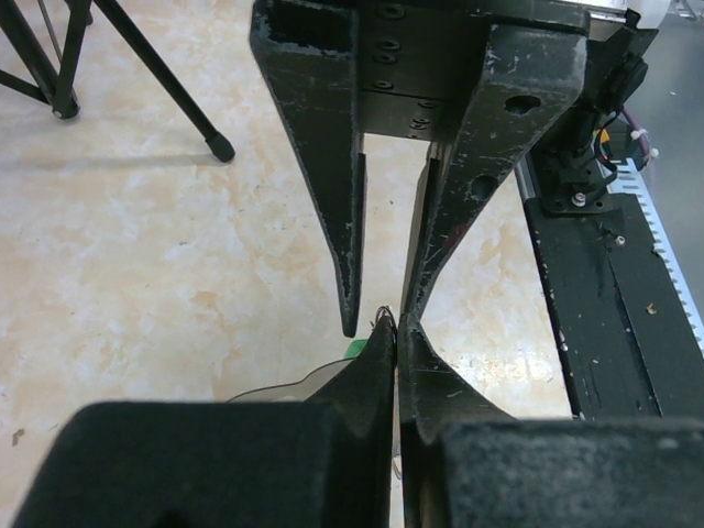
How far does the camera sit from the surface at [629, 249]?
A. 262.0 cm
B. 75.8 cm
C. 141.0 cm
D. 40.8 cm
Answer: D
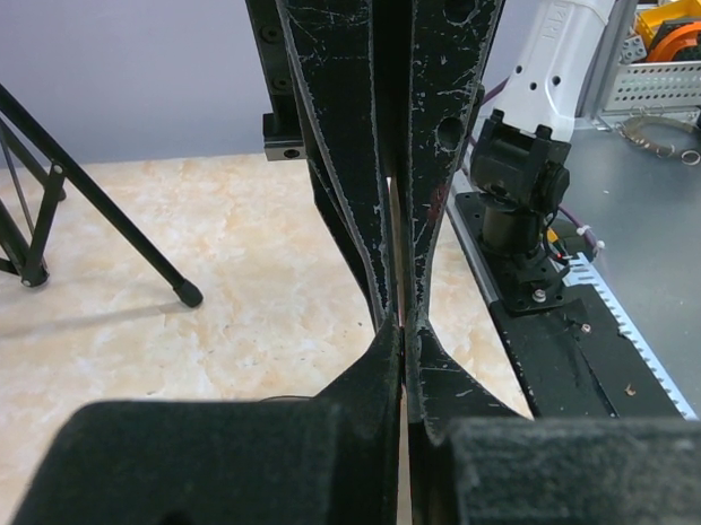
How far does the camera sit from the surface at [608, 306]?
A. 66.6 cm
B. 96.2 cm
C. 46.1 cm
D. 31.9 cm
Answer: C
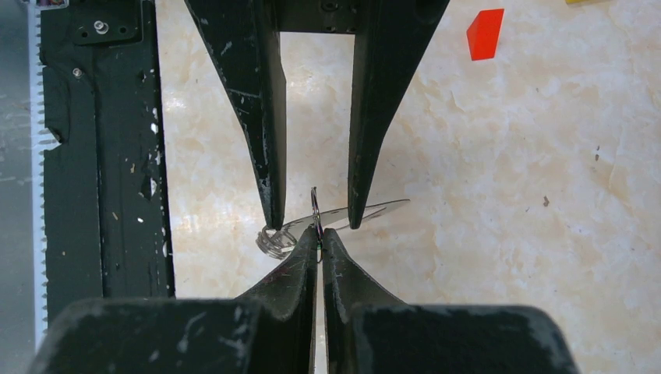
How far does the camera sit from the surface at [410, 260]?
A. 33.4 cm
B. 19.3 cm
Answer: A
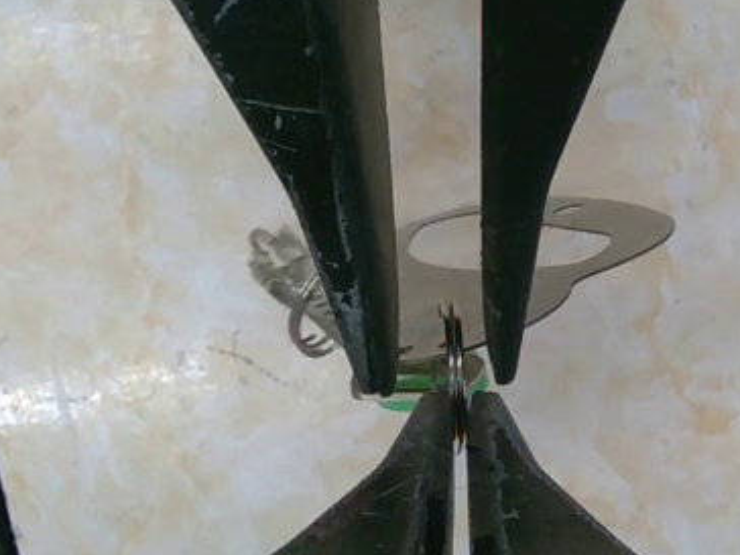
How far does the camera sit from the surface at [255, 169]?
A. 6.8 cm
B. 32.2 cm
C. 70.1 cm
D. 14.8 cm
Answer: B
